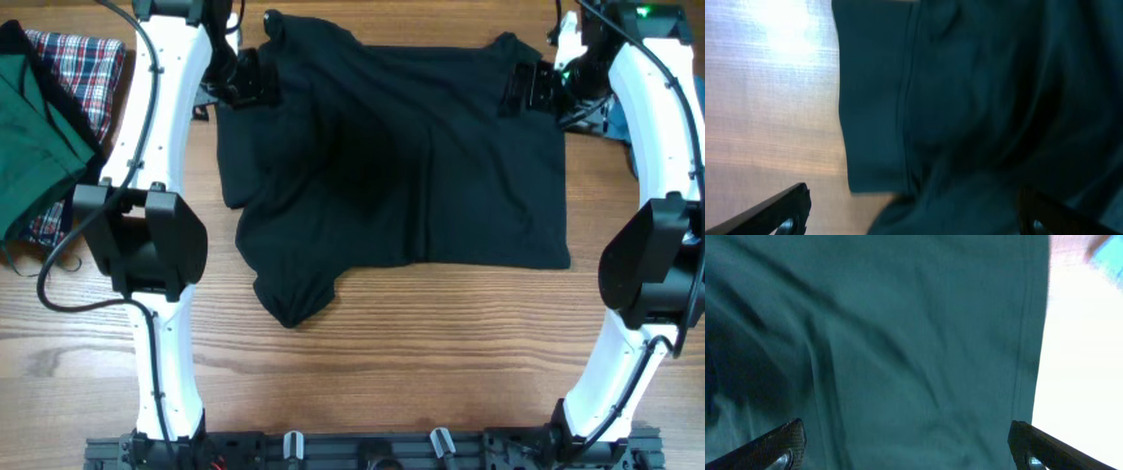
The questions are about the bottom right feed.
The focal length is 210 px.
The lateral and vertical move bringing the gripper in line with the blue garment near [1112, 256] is 15.1 centimetres right and 7.1 centimetres up.
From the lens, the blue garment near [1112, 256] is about 15.9 centimetres away.
